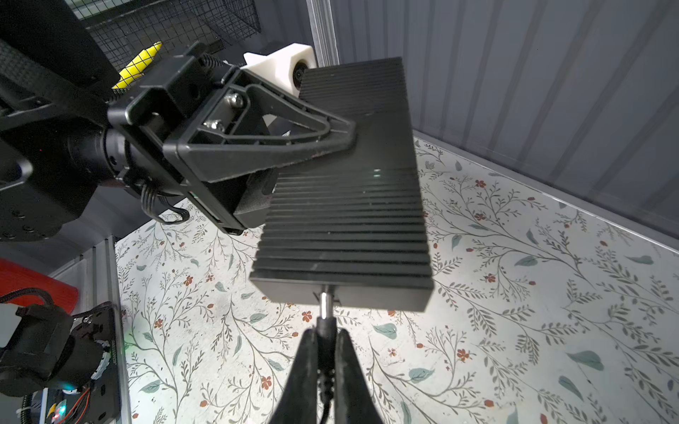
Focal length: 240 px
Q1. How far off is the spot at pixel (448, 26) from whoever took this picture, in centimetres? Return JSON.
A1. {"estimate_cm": 43.1}

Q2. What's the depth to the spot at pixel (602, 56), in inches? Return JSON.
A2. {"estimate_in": 12.2}

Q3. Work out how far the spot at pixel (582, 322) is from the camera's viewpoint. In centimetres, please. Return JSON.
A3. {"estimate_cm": 29.7}

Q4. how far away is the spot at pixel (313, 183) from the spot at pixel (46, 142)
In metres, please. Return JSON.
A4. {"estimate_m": 0.170}

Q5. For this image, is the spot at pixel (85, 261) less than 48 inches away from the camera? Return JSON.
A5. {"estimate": true}

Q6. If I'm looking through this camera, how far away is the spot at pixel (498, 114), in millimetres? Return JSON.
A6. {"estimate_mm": 448}

